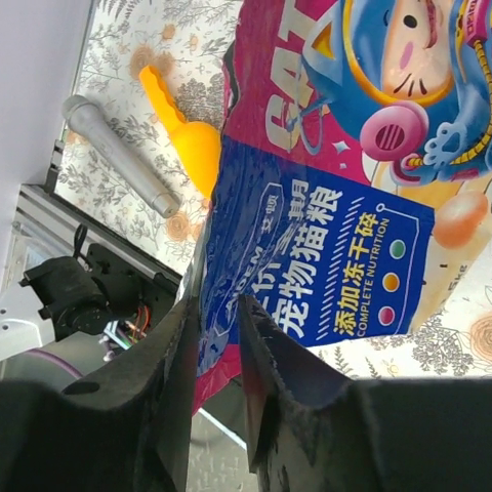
(1) Which way is the bag located at <390, 89>, left or right of the gripper jaws?
a. left b. right
Solution: b. right
(2) From this vantage point, how far off is the yellow-orange scoop located at <193, 135>?
a. 28.5 centimetres b. 47.5 centimetres c. 10.3 centimetres d. 17.1 centimetres
Solution: b. 47.5 centimetres
(3) What's the sideways correction so the jaws line up with the yellow-orange scoop located at <193, 135>?
a. 2.9 centimetres left b. 2.9 centimetres right
Solution: a. 2.9 centimetres left
(4) What distance separates the bag located at <390, 89> from the camera?
a. 9.4 centimetres b. 4.3 centimetres c. 20.7 centimetres
Solution: c. 20.7 centimetres
